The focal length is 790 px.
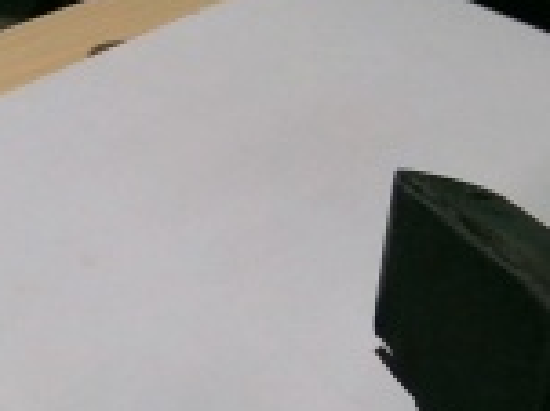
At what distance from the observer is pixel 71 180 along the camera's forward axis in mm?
415

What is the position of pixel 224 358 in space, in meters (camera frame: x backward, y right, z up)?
(-0.344, -0.023, -0.066)

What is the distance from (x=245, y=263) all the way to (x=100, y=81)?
176 millimetres

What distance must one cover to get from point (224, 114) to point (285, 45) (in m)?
0.104

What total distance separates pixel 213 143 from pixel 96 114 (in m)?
0.072

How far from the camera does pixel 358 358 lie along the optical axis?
361 millimetres

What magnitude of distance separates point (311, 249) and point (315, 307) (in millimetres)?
40

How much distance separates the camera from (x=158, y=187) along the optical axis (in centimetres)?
42.5

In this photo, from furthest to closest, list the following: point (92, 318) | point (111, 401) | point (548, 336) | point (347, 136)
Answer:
point (347, 136) → point (92, 318) → point (111, 401) → point (548, 336)

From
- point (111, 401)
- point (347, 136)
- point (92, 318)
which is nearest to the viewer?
point (111, 401)

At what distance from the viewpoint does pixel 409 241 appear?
0.360 feet

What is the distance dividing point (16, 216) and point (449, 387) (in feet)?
1.059

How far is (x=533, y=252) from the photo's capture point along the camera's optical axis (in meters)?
0.095

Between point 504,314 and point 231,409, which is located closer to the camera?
point 504,314

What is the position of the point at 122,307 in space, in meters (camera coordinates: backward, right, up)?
(-0.354, -0.069, -0.046)

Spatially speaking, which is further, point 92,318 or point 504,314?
point 92,318

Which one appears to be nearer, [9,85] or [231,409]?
[231,409]

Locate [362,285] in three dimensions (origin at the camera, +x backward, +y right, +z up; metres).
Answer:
(-0.397, 0.040, -0.039)

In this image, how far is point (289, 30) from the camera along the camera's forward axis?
1.920ft

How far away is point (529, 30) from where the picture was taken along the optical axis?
2.142 feet

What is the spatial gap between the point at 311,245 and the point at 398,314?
29.9cm

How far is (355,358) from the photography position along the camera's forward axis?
360 millimetres

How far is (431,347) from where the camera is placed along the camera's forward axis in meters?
0.104
